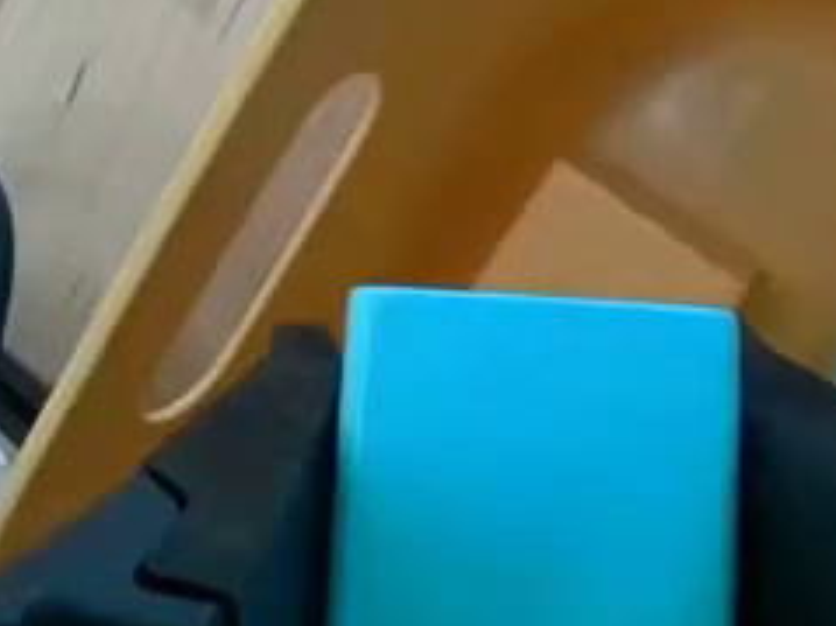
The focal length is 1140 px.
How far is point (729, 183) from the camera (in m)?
0.167
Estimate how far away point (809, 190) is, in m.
0.164
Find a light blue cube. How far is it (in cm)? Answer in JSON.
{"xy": [536, 410], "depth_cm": 8.2}
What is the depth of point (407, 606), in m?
0.080
